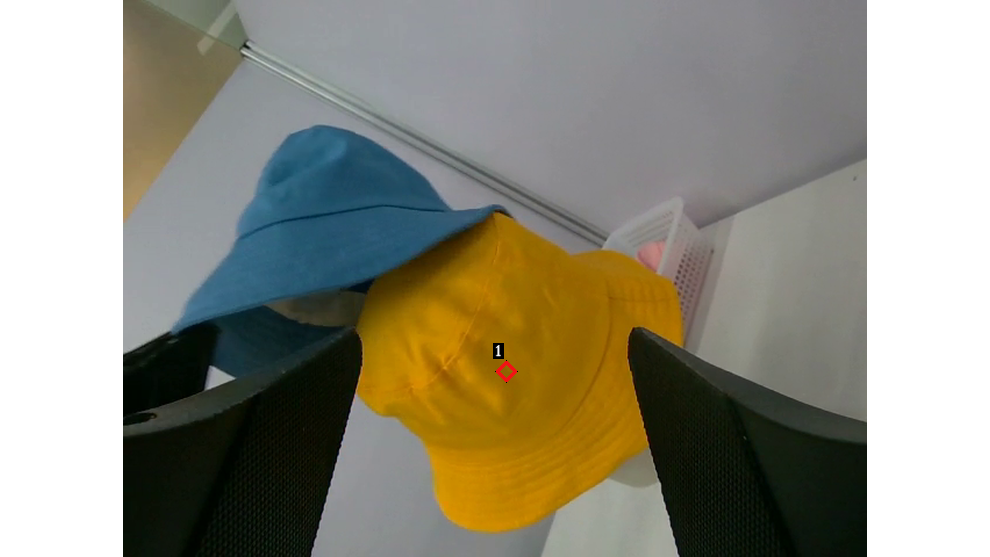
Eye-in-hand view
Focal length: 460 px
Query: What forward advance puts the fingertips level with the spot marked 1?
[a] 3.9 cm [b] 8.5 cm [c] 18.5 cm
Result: a
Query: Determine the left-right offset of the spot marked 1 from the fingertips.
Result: 0.5 cm right
